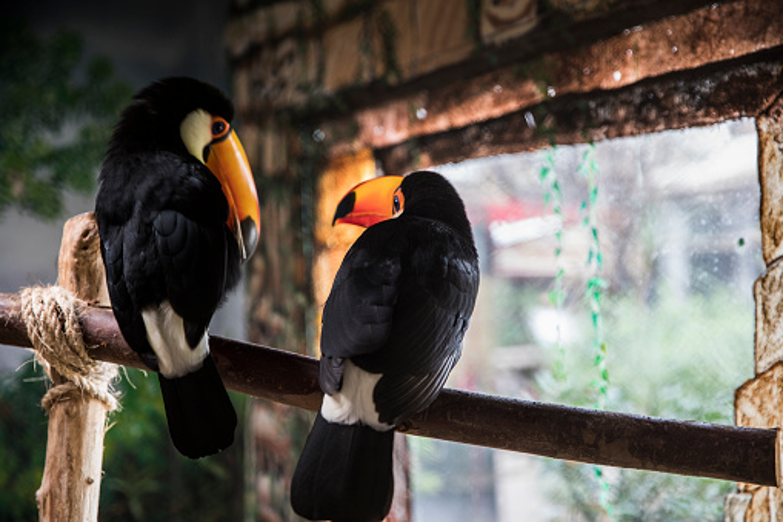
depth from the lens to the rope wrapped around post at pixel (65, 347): 149 cm
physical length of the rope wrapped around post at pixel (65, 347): 19 cm
